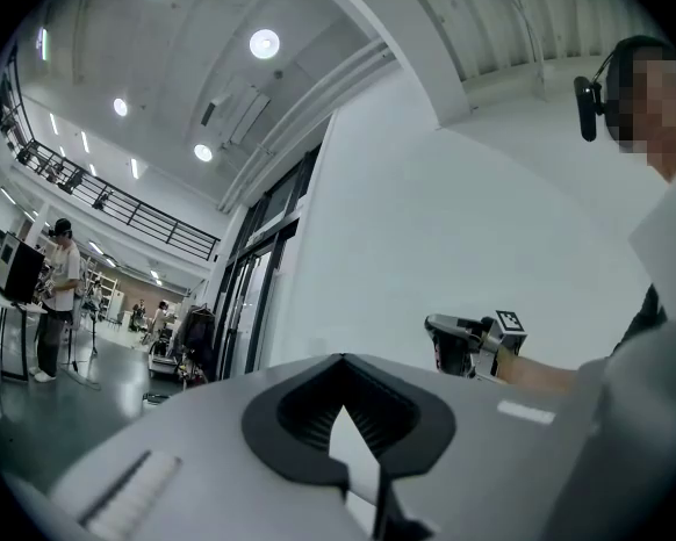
[request] Depth estimate for point (265, 246), please. In cm, please. Roughly is fine. Number only.
[reply] 261
[request] Tell me which of point (300, 196) and point (249, 134) is more distant from the lens.
[reply] point (249, 134)
[request] From point (232, 300), how far is point (220, 184), in cm? Roughly is fine. Number only.
[reply] 408
[request] Report the depth value at point (289, 199). In cm, please. Roughly is fine. Number only.
[reply] 259
[request] Would point (232, 300) be farther from the viewpoint than point (395, 312)?
[reply] Yes
[request] What depth does the camera see point (220, 184) at, in cm? Roughly is fine. Number only.
[reply] 462
